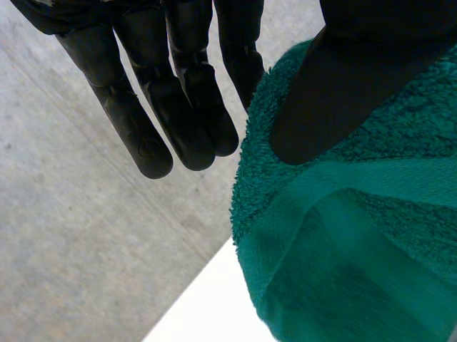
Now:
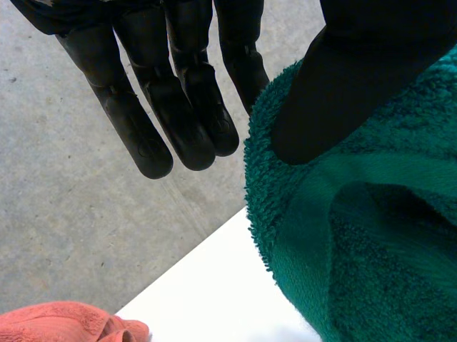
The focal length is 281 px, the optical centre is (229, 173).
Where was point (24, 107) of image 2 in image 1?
[22, 170]
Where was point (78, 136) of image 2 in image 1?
[75, 188]
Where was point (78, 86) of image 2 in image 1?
[69, 141]
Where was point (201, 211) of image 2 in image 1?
[200, 236]
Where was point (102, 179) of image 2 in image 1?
[104, 223]
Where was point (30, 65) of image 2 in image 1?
[22, 130]
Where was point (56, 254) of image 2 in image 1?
[71, 302]
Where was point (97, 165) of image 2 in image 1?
[97, 211]
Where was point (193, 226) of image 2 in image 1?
[196, 251]
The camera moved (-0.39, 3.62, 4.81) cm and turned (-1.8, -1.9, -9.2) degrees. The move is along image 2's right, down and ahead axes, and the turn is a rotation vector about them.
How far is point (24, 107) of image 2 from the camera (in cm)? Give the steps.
In image 1: (22, 170)
Lens distortion: small
Without the rotation = (22, 170) rotated by (1.8, 1.9, 9.2) degrees = (39, 130)
Shift in y = 130 - 107 = 23 px
Pixels from centre = 130 - 173 = -43 px
Depth = (focal length * move down - pixels from centre * move ahead) / shift = (281 * 3.62 - (-43) * 4.81) / 23 = (1017.22 - (-206.83)) / 23 = 1224.05 / 23 = 53.2 cm
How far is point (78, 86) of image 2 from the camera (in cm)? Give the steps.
In image 1: (69, 141)
Lens distortion: small
Without the rotation = (69, 141) rotated by (1.8, 1.9, 9.2) degrees = (88, 109)
Shift in y = 109 - 86 = 23 px
Pixels from centre = 109 - 173 = -64 px
Depth = (focal length * move down - pixels from centre * move ahead) / shift = (281 * 3.62 - (-64) * 4.81) / 23 = (1017.22 - (-307.84)) / 23 = 1325.06 / 23 = 57.6 cm
